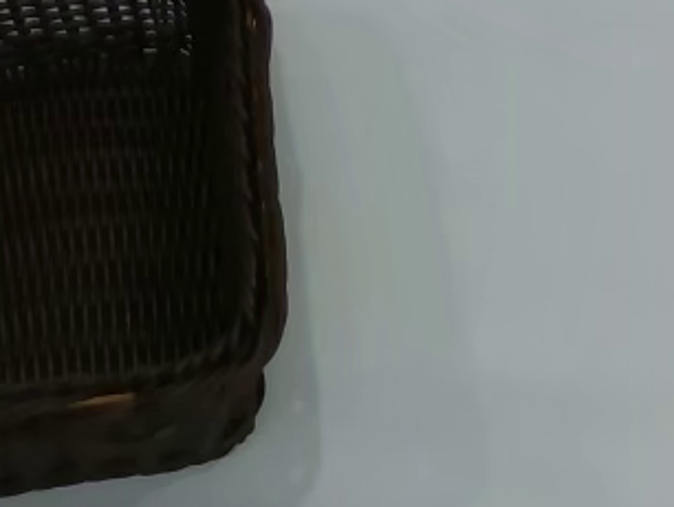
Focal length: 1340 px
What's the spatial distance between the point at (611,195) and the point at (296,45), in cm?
17.3 cm
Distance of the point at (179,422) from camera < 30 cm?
no
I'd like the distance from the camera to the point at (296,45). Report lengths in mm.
666 mm
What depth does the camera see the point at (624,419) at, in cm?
53.8 cm
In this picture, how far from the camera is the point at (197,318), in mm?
570 mm
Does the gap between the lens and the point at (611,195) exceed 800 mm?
no
